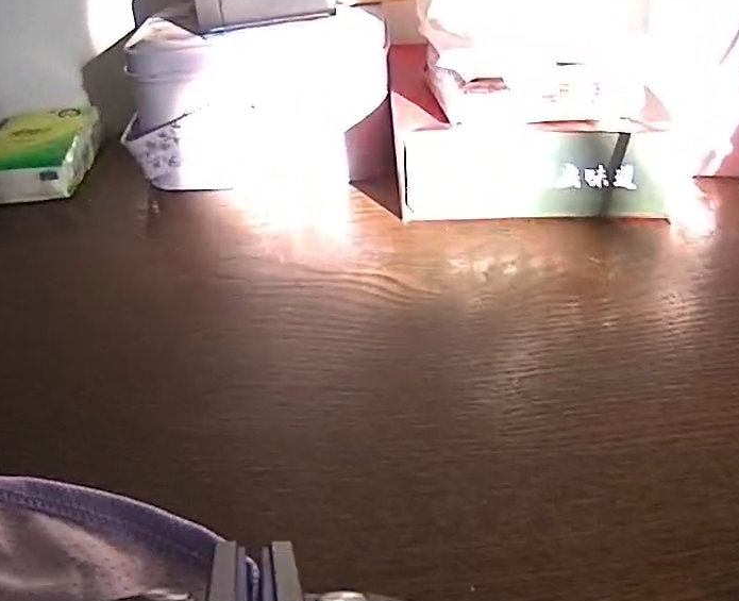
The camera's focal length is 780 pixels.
Is the point at (3, 66) further back in the scene than the point at (570, 181)? Answer yes or no. yes
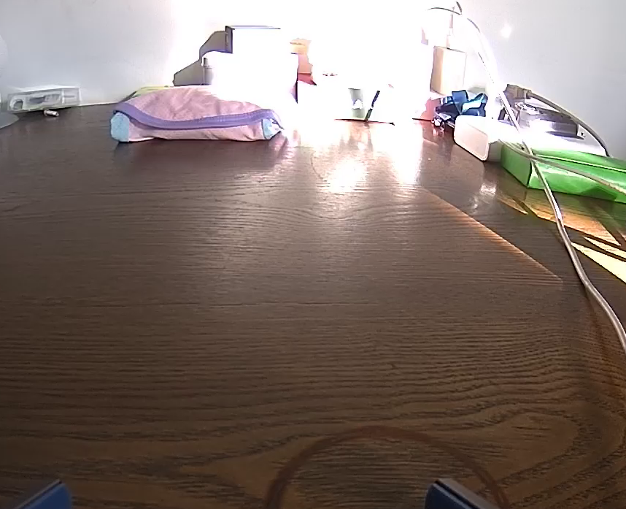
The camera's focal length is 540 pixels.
Is the point at (559, 307) further back in the scene than the point at (186, 141)? Answer yes or no. no
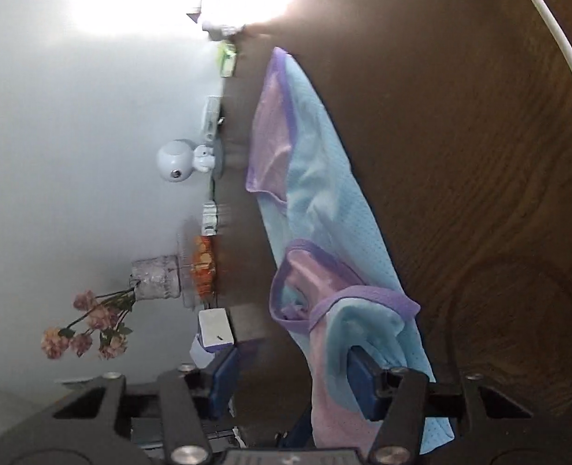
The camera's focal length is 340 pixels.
Is the point at (217, 120) further back in the scene than the point at (386, 151)? Answer yes or no. yes
